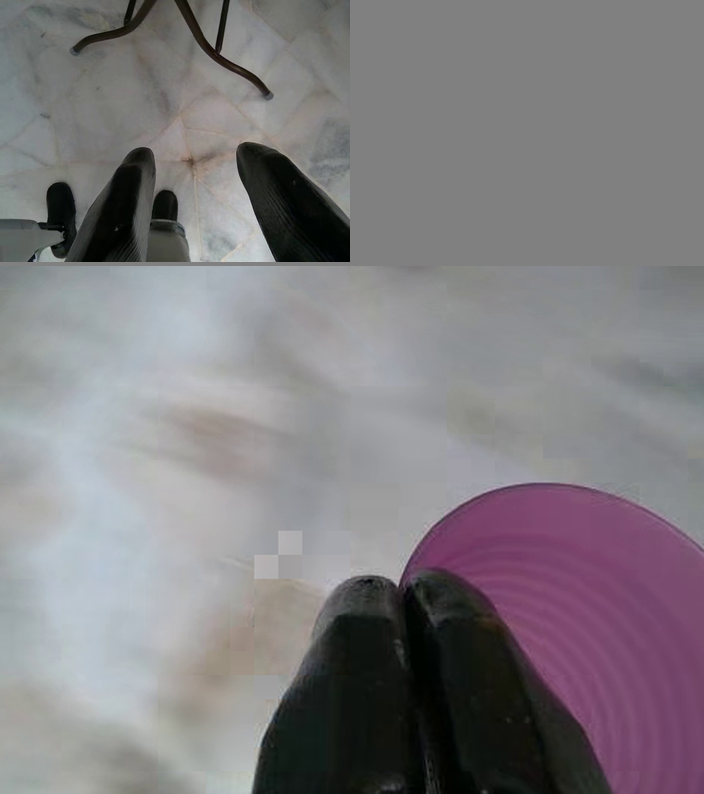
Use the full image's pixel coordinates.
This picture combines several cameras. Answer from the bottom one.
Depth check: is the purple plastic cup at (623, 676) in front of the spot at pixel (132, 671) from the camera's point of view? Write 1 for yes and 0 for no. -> 1
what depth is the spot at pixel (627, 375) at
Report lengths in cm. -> 84.6 centimetres.
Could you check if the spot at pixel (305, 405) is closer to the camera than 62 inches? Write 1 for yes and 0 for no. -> 1
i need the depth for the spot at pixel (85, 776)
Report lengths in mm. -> 920 millimetres.
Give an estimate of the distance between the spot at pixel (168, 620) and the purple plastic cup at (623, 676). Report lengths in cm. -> 90.2 centimetres.
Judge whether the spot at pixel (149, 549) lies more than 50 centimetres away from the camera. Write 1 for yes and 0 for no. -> 1
